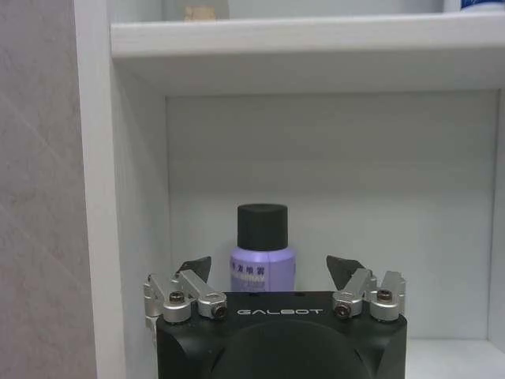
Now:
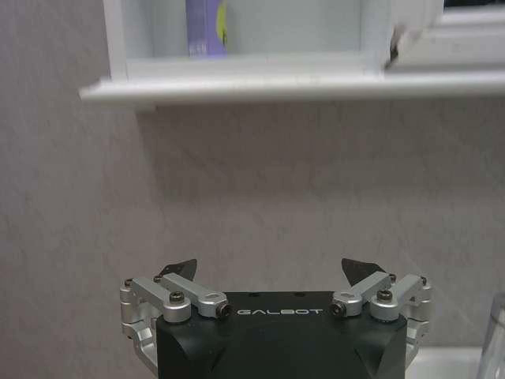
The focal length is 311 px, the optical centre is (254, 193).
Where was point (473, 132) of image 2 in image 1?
out of view
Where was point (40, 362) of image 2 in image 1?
out of view
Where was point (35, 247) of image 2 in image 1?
out of view
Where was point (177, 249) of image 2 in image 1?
out of view
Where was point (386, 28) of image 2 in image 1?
out of view
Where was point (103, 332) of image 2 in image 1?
out of view
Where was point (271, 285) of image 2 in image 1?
out of view
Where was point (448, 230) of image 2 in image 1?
out of view
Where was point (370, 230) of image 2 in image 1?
out of view
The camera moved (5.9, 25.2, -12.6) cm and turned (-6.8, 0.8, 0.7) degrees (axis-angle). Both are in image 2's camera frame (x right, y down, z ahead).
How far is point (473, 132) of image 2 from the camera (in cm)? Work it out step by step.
Same point in image 1: out of view, so can't triangulate
Estimated depth ≈ 47.0 cm
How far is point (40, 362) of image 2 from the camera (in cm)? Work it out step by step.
Same point in image 1: out of view, so can't triangulate
Estimated depth ≈ 56.6 cm
